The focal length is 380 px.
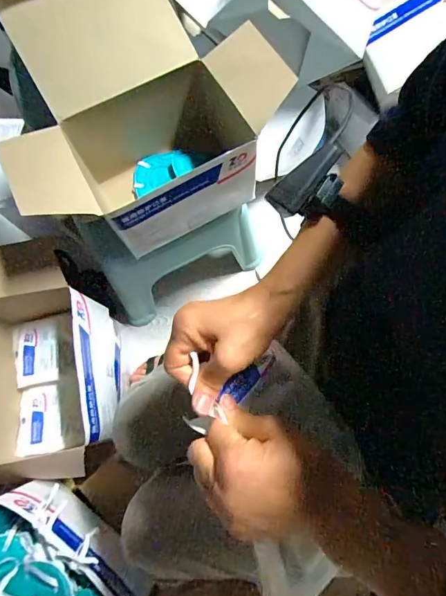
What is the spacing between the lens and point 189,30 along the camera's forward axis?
84.0 centimetres

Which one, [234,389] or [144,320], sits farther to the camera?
[144,320]

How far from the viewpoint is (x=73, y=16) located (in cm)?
56.4

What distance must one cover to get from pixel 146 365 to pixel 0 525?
0.415 meters

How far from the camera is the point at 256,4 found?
734mm

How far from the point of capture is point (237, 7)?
2.426 feet

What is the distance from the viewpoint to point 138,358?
99.9cm

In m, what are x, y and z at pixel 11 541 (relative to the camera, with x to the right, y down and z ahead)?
(-0.300, 0.345, 0.582)

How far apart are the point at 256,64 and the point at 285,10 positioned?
23.7 centimetres

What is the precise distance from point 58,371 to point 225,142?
0.550 m

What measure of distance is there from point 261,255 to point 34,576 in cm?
74.8

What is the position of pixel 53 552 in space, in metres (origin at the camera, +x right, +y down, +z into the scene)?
(-0.225, 0.337, 0.544)

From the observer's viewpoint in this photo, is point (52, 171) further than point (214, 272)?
No

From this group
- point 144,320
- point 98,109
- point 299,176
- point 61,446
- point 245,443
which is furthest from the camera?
point 144,320

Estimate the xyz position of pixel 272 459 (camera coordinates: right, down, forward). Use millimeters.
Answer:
(35, 113, 278)

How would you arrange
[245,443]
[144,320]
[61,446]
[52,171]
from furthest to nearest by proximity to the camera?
[144,320]
[61,446]
[52,171]
[245,443]

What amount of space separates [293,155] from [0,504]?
90.7 centimetres

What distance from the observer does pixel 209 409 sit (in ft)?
1.075

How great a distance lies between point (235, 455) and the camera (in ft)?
0.911

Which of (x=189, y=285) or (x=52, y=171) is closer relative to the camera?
(x=52, y=171)

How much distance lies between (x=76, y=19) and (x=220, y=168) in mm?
315

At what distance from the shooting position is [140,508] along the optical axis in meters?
0.470

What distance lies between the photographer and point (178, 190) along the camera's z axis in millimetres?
584
